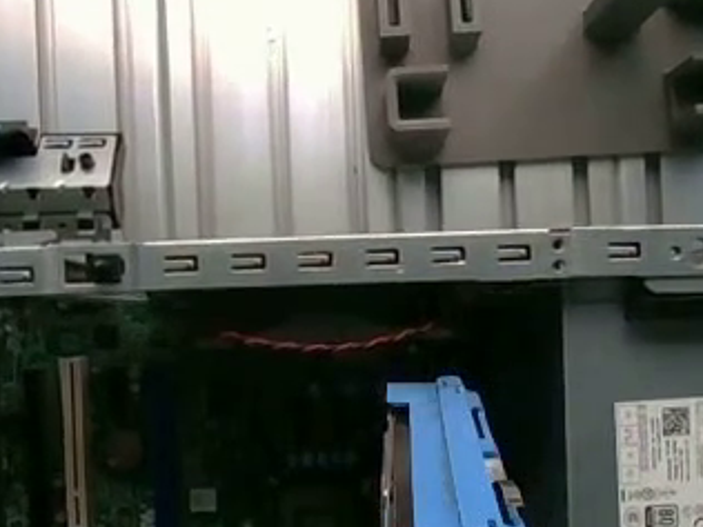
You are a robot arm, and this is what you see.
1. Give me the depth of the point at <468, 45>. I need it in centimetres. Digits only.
46.1
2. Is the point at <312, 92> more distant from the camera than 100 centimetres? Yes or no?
No.
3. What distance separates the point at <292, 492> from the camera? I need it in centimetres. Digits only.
44.0
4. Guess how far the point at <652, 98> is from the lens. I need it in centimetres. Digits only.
46.8
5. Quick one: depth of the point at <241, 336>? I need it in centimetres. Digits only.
30.1
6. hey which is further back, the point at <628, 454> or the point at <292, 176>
point at <292, 176>
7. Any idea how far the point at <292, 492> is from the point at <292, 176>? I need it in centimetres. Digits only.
16.4
